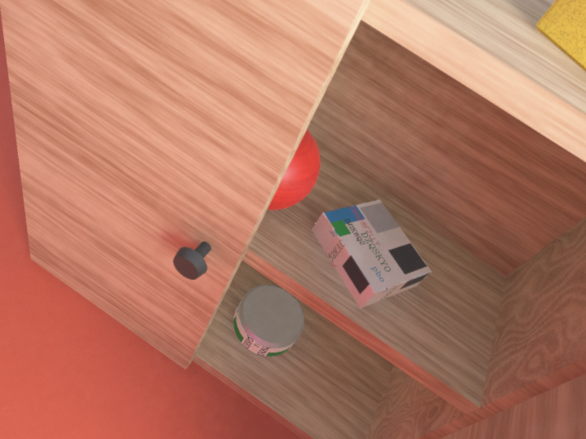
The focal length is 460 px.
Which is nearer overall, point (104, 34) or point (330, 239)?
point (104, 34)

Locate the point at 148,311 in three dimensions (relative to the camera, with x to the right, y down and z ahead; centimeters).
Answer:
(-15.4, 9.8, 49.4)

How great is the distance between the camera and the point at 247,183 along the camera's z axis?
313 mm

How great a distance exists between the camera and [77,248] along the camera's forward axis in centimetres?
48.4

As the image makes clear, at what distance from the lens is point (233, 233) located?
0.352 m

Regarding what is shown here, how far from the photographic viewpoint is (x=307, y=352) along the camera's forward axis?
23.36 inches

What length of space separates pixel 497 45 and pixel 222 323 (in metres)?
0.451

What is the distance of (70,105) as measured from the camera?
35.1cm

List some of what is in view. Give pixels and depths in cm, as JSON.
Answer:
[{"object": "box", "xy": [370, 251], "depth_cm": 38.9}, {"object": "can", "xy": [268, 321], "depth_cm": 56.1}]

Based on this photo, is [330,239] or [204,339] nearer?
[330,239]

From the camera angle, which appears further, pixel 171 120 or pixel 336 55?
pixel 171 120

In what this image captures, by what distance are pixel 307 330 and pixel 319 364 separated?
0.047 meters

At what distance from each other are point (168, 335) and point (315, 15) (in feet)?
1.284

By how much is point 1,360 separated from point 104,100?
0.326m

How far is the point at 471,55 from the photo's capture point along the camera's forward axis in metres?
0.218

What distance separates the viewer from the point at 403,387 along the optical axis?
0.542 m

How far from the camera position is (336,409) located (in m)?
0.560

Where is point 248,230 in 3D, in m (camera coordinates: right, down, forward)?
(-0.033, 0.008, 0.342)
